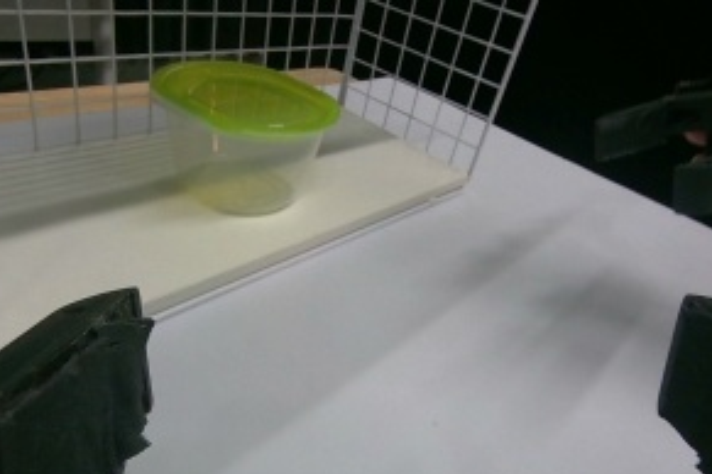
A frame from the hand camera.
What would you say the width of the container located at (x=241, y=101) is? 0.088 m.
